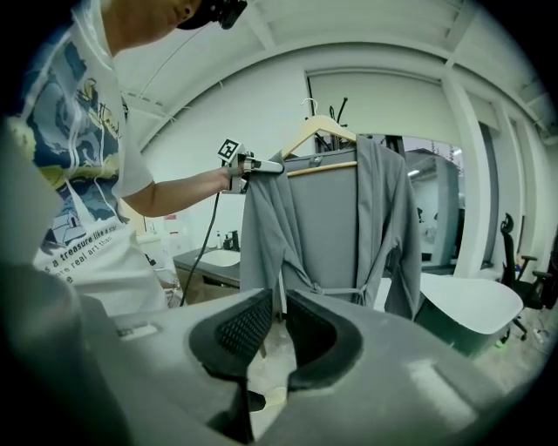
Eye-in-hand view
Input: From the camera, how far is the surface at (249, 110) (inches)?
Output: 39.8
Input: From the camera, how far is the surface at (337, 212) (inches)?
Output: 12.9
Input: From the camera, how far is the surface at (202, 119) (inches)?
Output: 49.1
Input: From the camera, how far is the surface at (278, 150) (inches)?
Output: 37.7
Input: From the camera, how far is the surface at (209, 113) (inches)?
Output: 47.1
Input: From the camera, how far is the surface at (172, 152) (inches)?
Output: 59.8
